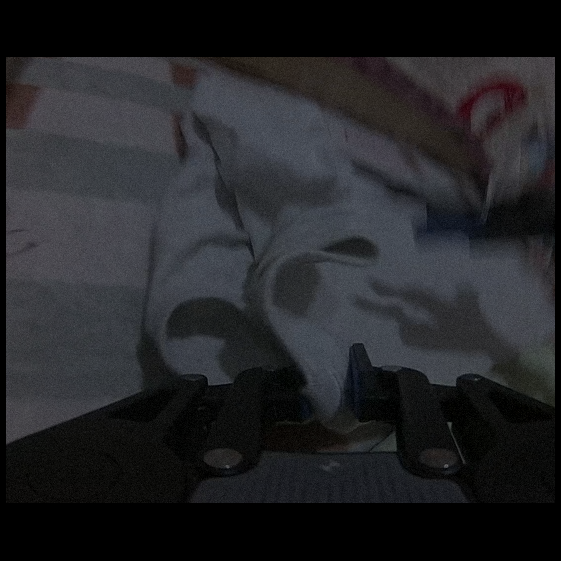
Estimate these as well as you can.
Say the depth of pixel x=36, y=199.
Approximately 18.1 cm.
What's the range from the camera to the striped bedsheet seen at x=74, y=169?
Approximately 20.8 cm.
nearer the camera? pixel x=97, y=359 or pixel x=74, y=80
Pixel x=97, y=359.
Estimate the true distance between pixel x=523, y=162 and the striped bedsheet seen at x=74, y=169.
Approximately 93.1 cm.
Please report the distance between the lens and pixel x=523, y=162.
Approximately 73.5 cm.
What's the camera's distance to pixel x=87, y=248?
Approximately 18.5 cm.
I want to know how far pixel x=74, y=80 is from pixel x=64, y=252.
Approximately 19.4 cm.
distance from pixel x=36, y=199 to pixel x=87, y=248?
Approximately 5.0 cm.
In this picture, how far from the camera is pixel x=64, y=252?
Approximately 17.6 cm.
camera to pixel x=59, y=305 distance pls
Approximately 15.9 cm.
